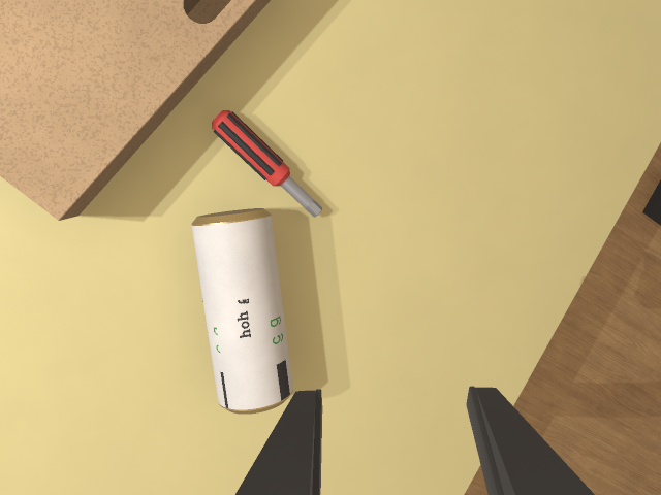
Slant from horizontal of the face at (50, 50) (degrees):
0°
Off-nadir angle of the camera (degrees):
15°
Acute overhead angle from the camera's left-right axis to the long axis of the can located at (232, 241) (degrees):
83°
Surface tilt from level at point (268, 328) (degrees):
29°
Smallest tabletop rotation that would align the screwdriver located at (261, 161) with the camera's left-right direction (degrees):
43°
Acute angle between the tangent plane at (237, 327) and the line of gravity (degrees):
74°
